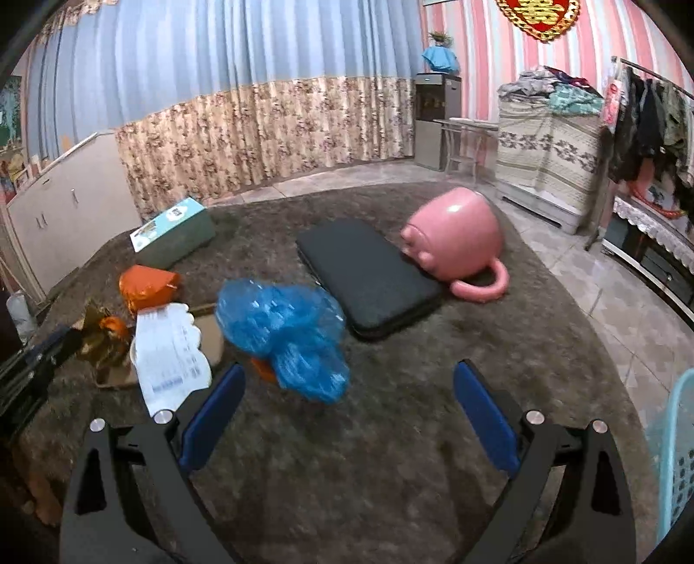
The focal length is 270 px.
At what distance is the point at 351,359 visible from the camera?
17.6cm

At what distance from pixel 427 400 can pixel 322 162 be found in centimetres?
257.3

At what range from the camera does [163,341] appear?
6.03 inches

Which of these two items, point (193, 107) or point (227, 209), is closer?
point (227, 209)

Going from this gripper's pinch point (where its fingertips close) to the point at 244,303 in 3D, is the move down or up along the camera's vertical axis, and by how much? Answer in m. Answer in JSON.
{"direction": "up", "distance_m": 0.026}

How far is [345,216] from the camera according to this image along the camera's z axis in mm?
322

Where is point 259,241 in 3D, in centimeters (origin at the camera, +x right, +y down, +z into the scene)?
(-10.6, -5.2, 30.4)

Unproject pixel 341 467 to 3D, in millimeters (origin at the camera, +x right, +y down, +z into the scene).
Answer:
(-3, 98, 119)

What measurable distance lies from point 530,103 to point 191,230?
1967 millimetres

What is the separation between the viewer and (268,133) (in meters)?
1.966

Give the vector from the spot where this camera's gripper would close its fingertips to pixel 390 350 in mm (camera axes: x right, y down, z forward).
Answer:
(28, 9, 49)

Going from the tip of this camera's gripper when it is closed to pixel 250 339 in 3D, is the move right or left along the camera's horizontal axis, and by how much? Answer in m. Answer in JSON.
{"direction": "left", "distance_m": 0.055}

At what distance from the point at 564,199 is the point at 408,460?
1.903m

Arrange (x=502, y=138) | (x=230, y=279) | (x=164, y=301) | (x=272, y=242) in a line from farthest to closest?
(x=502, y=138), (x=272, y=242), (x=230, y=279), (x=164, y=301)

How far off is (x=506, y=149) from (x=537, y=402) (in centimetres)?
199.6

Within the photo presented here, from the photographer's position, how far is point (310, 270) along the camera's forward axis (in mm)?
257

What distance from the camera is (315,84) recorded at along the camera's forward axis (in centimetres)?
187.9

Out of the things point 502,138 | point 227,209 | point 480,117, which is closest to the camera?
point 227,209

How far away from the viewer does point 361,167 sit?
8.119 ft

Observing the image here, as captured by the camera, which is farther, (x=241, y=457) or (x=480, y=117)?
(x=480, y=117)

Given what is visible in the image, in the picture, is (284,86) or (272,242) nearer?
(272,242)

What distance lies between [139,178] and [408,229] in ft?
7.781

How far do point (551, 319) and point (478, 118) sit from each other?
264.7 cm

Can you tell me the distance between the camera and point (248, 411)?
14.7cm

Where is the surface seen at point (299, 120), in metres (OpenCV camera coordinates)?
(-0.434, -1.457, 2.028)

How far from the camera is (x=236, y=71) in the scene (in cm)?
149.1

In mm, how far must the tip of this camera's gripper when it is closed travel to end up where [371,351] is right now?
53
